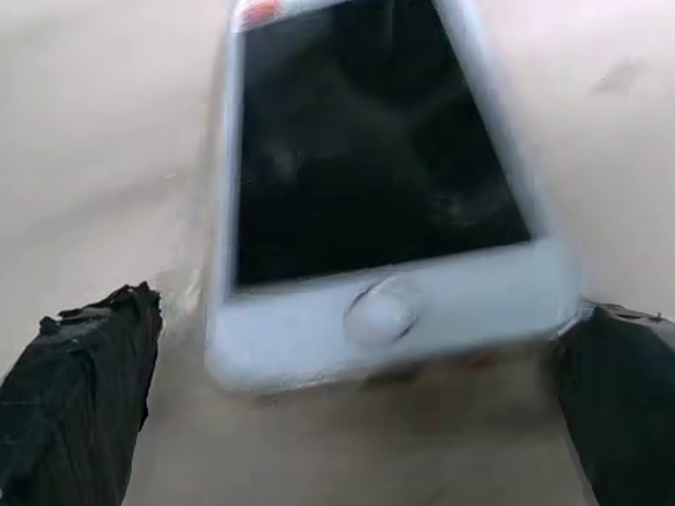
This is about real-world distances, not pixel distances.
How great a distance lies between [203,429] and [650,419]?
6.7 cm

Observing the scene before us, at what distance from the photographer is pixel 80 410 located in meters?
0.065

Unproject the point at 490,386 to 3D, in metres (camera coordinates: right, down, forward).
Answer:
(0.026, 0.023, 0.102)

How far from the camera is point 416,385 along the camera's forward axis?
0.104 m

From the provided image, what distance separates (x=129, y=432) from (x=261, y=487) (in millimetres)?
24

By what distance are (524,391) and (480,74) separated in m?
0.067

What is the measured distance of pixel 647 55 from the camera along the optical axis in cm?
15.1

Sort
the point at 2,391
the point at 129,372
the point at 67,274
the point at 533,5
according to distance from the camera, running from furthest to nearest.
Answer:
the point at 533,5, the point at 67,274, the point at 129,372, the point at 2,391

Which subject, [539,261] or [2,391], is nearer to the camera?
[2,391]

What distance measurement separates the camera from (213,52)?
16.0cm

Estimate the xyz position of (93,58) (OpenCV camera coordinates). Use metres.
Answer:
(-0.069, -0.055, 0.160)

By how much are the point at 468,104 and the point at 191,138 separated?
6.6 cm

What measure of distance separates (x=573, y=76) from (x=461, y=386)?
3.47 inches

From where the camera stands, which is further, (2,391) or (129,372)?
(129,372)

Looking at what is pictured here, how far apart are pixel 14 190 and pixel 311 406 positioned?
3.57 inches

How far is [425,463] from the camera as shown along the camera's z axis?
0.313ft

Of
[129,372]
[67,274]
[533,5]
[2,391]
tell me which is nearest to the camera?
[2,391]

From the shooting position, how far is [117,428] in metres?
0.077

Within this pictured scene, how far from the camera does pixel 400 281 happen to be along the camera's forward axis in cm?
9.6

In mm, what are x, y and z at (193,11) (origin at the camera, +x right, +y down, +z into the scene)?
(-42, -71, 170)

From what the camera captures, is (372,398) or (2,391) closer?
(2,391)

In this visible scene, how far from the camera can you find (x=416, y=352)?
0.091 metres

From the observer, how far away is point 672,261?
0.116 m
